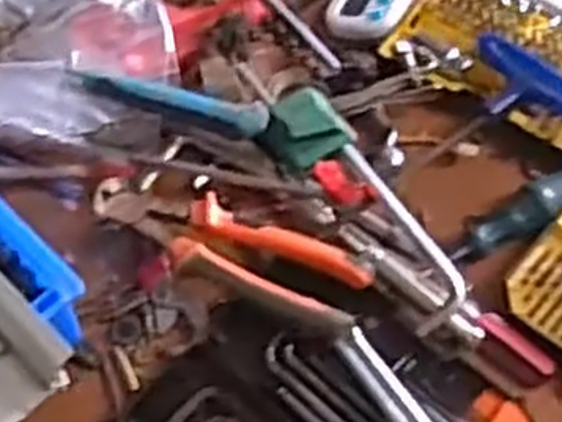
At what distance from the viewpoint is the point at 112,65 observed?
2.651 feet

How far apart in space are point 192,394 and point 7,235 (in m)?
0.157

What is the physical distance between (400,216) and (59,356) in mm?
255

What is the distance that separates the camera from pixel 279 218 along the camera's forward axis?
2.446 ft

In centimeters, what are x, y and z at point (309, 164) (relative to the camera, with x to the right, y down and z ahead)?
(2.0, -3.2, 73.0)

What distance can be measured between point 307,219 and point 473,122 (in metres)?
0.140

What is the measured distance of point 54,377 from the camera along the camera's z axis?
59.4 cm

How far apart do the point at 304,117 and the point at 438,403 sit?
0.216 metres

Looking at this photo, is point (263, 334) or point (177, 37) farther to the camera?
point (177, 37)

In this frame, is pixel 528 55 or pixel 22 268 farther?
pixel 528 55

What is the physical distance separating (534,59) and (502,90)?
0.114 feet

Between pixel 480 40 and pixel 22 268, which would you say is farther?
pixel 480 40

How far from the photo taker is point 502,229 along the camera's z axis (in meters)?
0.721

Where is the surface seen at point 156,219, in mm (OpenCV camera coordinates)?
(-84, 6, 708)

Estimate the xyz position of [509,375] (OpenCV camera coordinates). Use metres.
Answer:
(0.148, 0.107, 0.686)

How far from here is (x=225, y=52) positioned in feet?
2.627

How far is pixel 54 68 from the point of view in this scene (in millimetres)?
778

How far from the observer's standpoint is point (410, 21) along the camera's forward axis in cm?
81.5

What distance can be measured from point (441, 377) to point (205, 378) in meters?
0.151

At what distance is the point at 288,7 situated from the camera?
2.724 feet

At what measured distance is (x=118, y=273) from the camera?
0.747 meters
